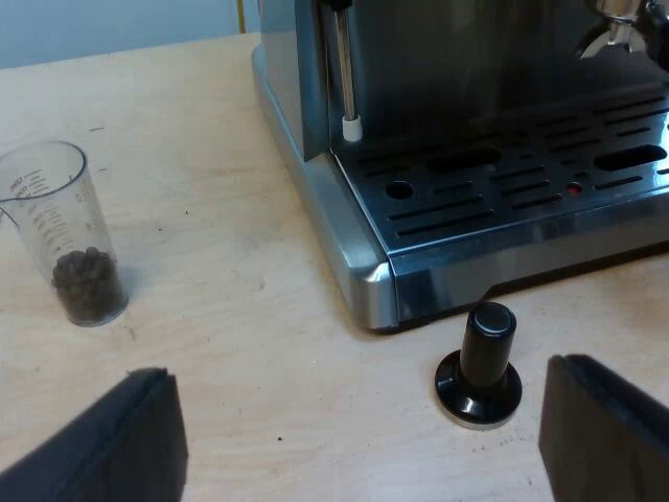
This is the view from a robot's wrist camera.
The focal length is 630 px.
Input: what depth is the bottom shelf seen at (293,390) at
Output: No bottom shelf visible.
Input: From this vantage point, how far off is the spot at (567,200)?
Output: Around 41.2 cm.
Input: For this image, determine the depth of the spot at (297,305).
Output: Around 42.5 cm.
